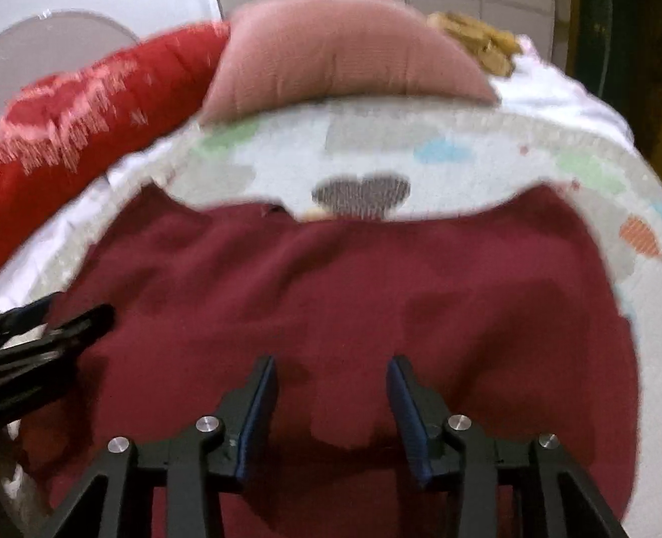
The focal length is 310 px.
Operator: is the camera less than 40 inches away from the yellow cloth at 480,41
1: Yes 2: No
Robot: 1
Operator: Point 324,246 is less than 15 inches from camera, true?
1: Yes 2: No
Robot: 1
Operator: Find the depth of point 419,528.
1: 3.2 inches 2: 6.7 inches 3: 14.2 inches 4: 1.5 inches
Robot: 1
